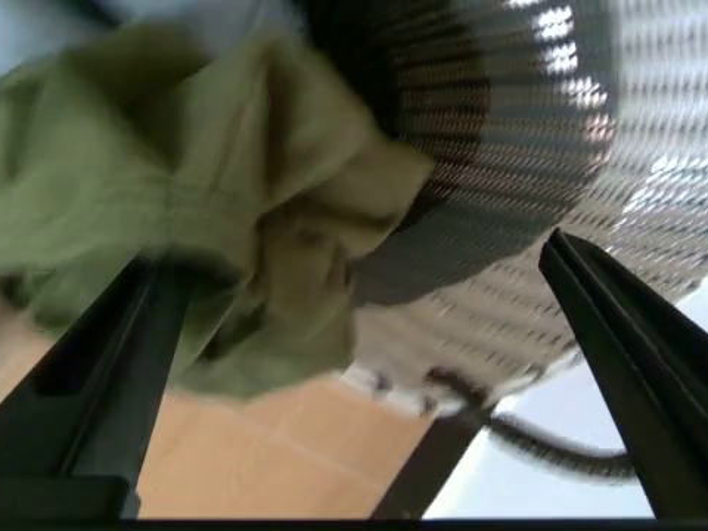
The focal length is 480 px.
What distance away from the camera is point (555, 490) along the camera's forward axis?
27.15 inches

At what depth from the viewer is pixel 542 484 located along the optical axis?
70.3cm

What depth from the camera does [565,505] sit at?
670 mm

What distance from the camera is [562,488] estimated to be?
682 millimetres

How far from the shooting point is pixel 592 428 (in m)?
0.70
